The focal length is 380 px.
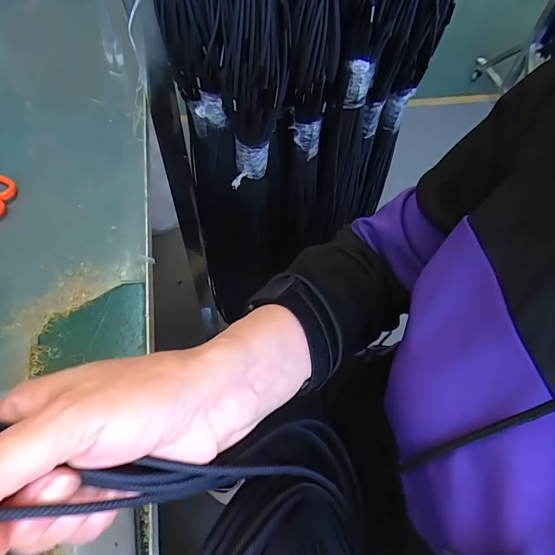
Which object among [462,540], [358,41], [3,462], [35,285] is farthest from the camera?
[358,41]

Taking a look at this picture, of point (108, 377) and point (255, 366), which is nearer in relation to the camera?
point (108, 377)

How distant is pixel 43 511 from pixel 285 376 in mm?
122

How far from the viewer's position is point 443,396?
18.4 cm

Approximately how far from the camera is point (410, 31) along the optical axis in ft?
1.396

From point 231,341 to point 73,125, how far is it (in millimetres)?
438

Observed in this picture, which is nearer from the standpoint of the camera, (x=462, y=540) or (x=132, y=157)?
(x=462, y=540)

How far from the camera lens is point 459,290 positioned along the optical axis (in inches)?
7.47

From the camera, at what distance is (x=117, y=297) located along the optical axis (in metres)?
0.350

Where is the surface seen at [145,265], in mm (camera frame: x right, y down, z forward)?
(-130, -10, 371)

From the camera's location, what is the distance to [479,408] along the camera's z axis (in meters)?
0.168

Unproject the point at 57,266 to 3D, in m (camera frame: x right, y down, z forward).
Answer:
(-0.213, -0.008, 0.364)

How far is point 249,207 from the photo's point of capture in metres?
0.672

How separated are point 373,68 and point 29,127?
0.425 metres

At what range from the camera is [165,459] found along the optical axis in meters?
0.155

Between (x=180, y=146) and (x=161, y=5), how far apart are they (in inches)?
7.96

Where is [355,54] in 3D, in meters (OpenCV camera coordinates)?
(0.081, -0.229, 0.415)

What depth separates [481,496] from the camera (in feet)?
0.530

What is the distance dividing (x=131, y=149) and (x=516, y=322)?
0.456m

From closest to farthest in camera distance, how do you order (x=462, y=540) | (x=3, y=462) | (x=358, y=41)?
1. (x=3, y=462)
2. (x=462, y=540)
3. (x=358, y=41)

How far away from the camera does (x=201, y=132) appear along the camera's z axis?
1.713 feet

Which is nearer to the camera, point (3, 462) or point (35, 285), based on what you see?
point (3, 462)

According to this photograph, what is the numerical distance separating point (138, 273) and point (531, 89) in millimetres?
325
